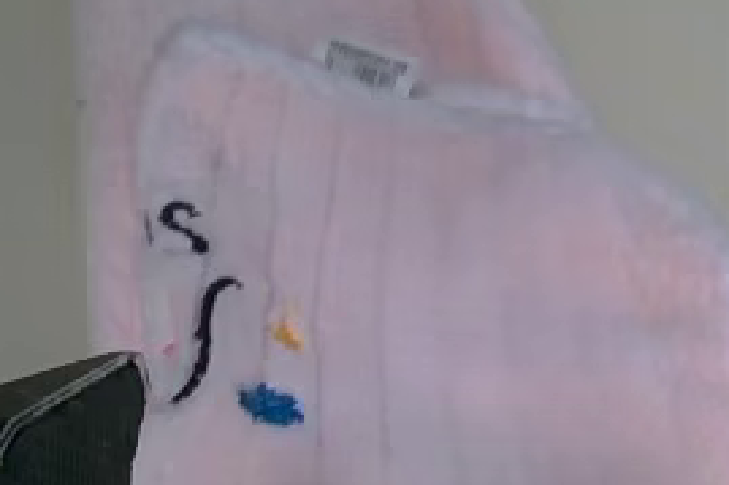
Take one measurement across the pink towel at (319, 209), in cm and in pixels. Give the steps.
Physical size ≈ 12.3 cm
Endpoints: (87, 227), (668, 183)
Size in pixels = √((668 - 87)² + (227 - 183)²) = 583 px
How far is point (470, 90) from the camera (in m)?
0.267
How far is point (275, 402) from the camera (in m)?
0.188
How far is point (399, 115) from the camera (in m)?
0.239
